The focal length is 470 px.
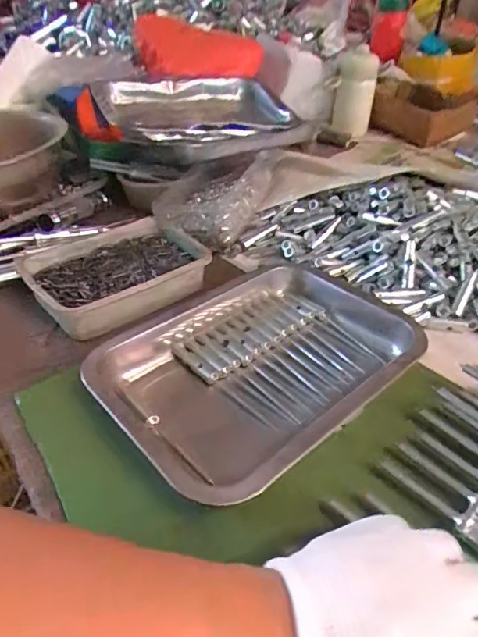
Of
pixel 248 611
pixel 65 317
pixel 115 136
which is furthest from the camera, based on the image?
pixel 115 136

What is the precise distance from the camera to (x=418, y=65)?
3.371ft

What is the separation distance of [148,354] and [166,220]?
22.7 cm

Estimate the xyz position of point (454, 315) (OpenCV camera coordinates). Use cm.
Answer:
(20.8, -0.3, 45.4)

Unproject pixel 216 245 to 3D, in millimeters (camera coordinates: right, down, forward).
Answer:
(-27, -89, 571)

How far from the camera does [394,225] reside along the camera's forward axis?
52.0 cm

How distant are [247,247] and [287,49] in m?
0.475

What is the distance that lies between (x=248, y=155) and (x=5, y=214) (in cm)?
31.8

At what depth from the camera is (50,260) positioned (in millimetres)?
515

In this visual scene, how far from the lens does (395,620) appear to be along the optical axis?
202 millimetres

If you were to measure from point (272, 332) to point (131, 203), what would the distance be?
0.348m

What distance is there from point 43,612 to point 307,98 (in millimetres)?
864

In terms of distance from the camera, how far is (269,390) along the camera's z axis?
0.402m

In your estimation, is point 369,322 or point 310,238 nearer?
point 369,322

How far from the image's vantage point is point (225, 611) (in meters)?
0.218

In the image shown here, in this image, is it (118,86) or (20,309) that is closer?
(20,309)

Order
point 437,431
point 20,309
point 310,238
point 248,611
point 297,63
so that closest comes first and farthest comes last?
point 248,611
point 437,431
point 20,309
point 310,238
point 297,63

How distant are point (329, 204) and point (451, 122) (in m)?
0.460

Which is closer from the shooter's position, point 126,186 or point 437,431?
point 437,431

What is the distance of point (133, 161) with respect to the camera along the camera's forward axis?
2.118 feet

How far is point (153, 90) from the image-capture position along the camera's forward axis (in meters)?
0.668

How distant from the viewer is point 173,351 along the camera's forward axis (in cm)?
42.3

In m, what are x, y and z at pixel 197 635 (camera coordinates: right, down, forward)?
(-0.019, 0.145, 0.215)
